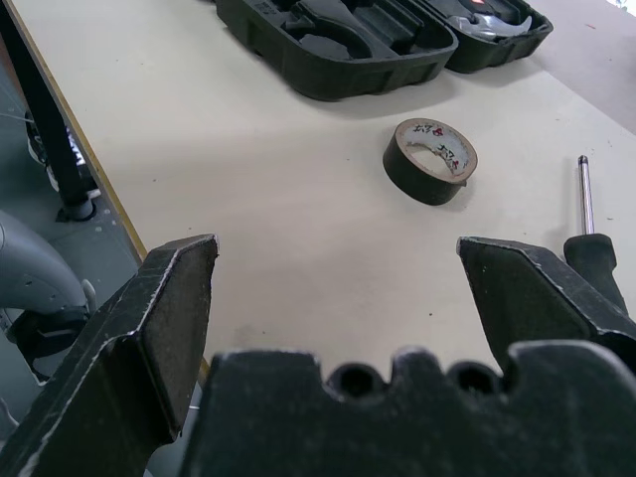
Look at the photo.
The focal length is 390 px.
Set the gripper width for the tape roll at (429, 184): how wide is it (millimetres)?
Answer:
about 45mm
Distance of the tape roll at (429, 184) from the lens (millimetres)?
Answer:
about 196mm
